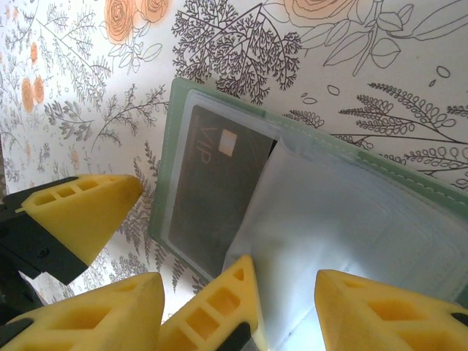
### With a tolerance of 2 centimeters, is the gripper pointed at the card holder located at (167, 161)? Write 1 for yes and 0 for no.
0

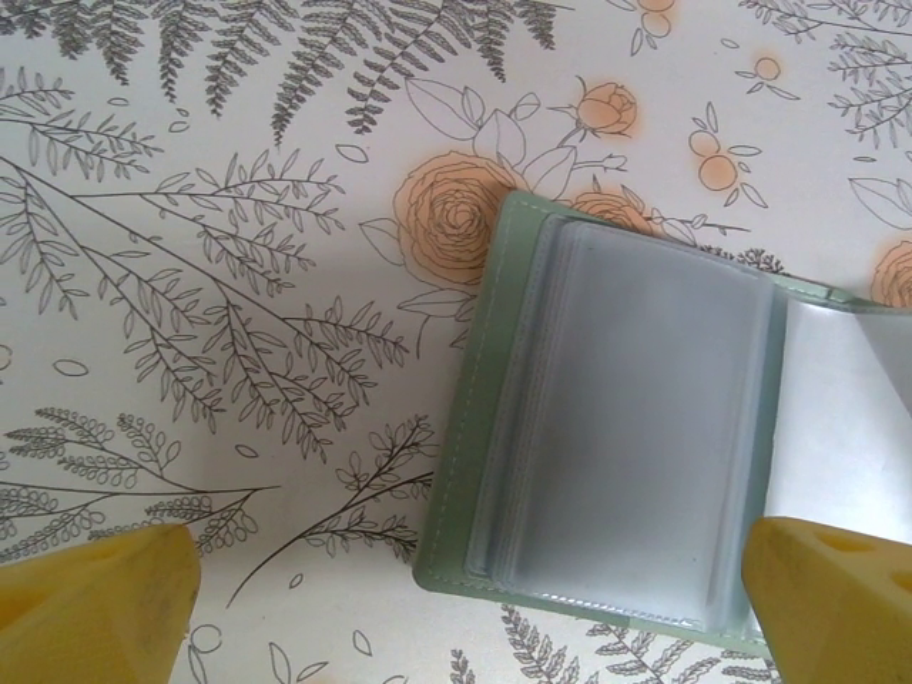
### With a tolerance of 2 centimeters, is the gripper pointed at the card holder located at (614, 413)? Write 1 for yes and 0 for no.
0

